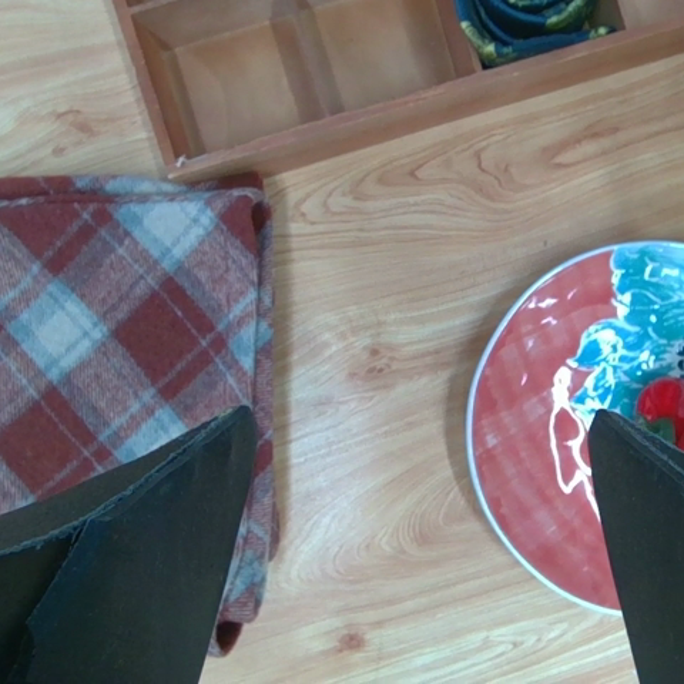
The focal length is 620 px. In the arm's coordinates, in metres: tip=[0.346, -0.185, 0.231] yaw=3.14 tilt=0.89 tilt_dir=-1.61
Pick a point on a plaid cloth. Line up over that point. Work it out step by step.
Plaid cloth: pixel (64, 327)
Spot straight below the gripper: (408, 383)
Gap right in the picture ≈ -0.189 m
Gap up in the picture ≈ 0.031 m
Picture right, in the arm's axes = (cos(yaw), sin(yaw)) = (cos(3.14), sin(3.14)) = (-1.000, 0.002)
Picture up, in the arm's axes = (-sin(yaw), cos(yaw)) = (-0.002, -1.000)
Move = gap right × picture right + gap up × picture up = -0.189 × (-1.000, 0.002) + 0.031 × (-0.002, -1.000) = (0.189, -0.031) m
New position = tip + move = (0.346, -0.185) + (0.189, -0.031) = (0.535, -0.216) m
Distance to move = √(0.189² + (-0.031)²) = 0.192 m
Lined up before the move (within 0.02 m)? 0.192 ≥ 0.02, so no
